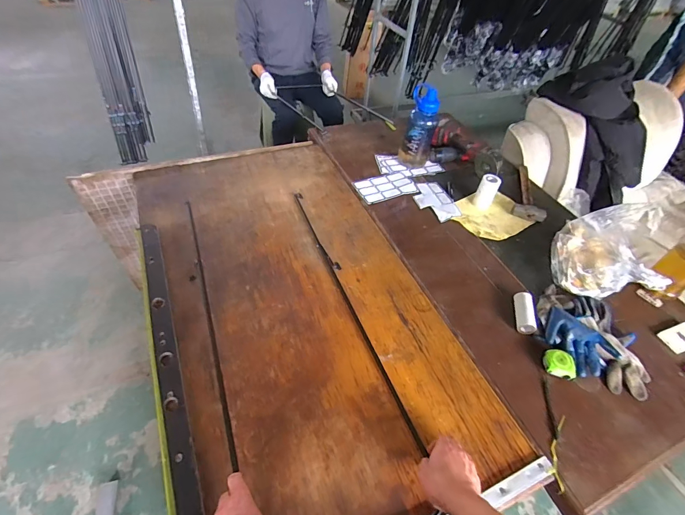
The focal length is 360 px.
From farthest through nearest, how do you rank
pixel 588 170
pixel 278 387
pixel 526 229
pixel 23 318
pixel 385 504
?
pixel 23 318 → pixel 588 170 → pixel 526 229 → pixel 278 387 → pixel 385 504

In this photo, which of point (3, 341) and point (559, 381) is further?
point (3, 341)

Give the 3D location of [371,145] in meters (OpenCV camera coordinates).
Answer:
(0.109, -0.419, 1.351)

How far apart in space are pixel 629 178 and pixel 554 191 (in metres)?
0.329

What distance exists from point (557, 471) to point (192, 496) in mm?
648

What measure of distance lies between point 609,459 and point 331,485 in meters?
0.536

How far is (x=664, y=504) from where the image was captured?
1333 millimetres

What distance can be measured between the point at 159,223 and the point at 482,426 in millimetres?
943

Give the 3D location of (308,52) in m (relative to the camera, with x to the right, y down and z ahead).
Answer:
(-0.202, -1.204, 2.132)

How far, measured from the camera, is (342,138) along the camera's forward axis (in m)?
1.383

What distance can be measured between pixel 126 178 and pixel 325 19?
5.066ft

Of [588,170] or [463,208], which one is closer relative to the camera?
[463,208]

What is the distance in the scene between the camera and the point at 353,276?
0.951 meters

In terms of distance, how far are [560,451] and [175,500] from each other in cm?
69.5

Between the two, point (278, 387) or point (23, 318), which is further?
point (23, 318)

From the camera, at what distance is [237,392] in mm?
717

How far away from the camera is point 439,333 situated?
84.9 centimetres

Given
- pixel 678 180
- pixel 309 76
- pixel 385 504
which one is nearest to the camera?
pixel 385 504

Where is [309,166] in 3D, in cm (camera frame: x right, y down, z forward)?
(-11.4, -31.7, 126.2)

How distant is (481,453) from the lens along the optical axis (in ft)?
2.243

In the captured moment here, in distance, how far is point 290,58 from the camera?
211.2 centimetres

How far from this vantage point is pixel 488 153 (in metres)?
1.210

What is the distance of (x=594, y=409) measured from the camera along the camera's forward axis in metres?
0.748
